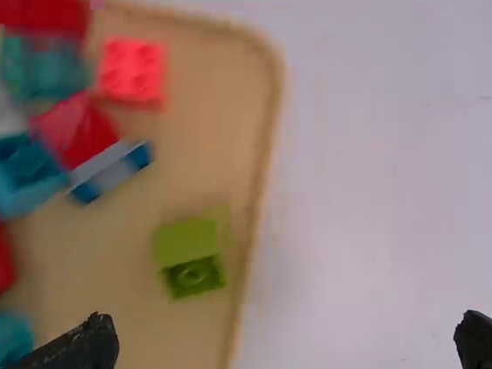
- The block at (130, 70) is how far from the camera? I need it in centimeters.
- 18.8 centimeters.
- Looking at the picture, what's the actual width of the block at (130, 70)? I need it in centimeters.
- 3.3 centimeters.
